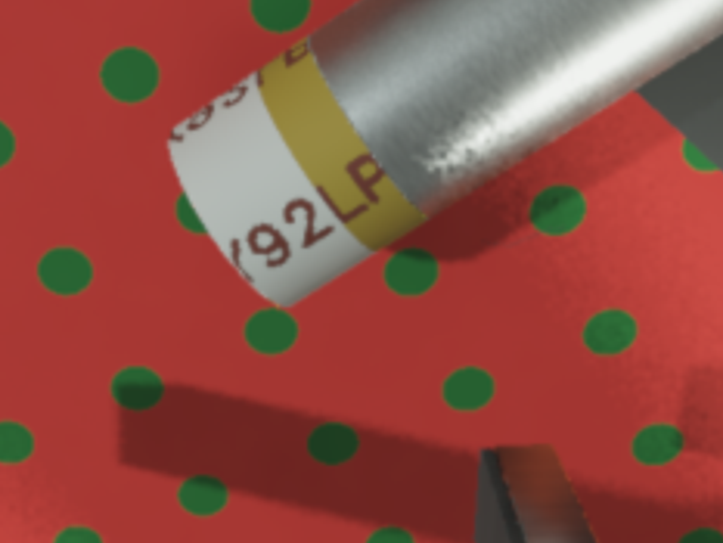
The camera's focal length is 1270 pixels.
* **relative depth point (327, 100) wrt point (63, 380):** -35 mm
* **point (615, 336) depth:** 153 mm
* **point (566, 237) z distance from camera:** 146 mm
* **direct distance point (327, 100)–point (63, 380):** 55 mm
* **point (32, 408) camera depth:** 149 mm
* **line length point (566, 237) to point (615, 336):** 15 mm
